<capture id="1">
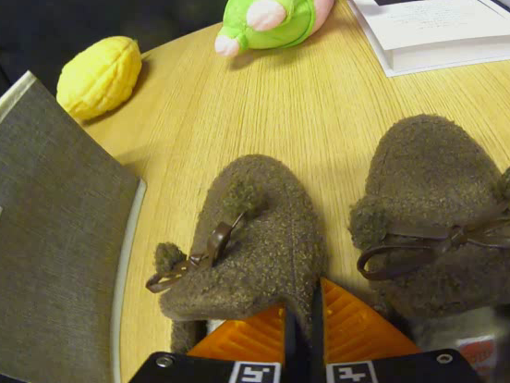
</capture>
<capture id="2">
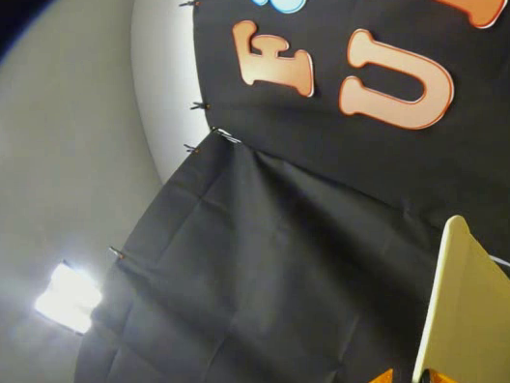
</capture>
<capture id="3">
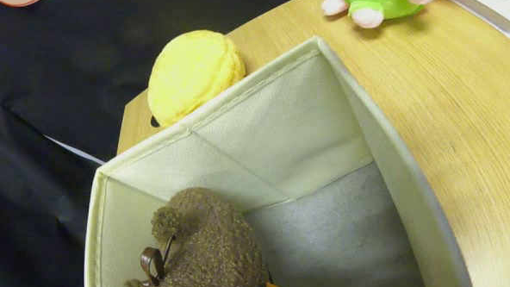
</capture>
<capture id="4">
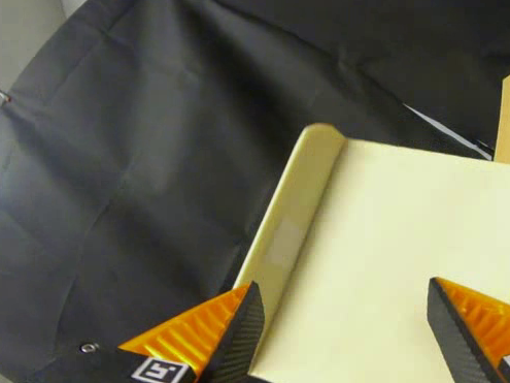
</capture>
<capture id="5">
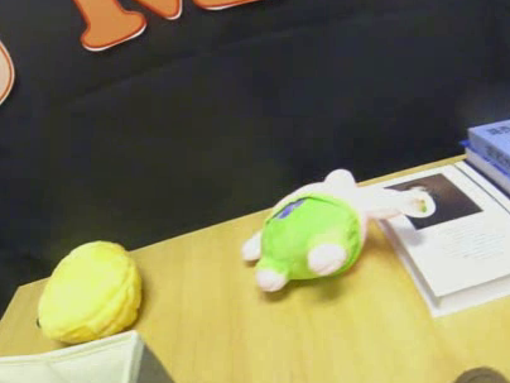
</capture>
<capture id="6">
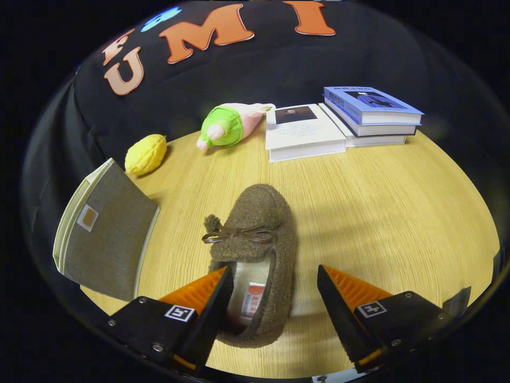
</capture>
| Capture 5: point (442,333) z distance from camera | 39.3 cm |
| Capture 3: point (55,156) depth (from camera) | 73.1 cm |
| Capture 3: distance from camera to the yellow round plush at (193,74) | 35.1 cm |
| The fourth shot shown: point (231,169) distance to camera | 86.6 cm |
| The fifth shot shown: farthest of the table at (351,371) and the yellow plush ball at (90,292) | the yellow plush ball |
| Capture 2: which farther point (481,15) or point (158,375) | point (158,375) |
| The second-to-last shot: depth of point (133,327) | 53.6 cm |
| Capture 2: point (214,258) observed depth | 109.9 cm |
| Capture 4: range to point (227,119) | 88.1 cm |
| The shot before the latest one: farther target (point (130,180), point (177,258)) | point (130,180) |
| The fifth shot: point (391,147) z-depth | 77.5 cm |
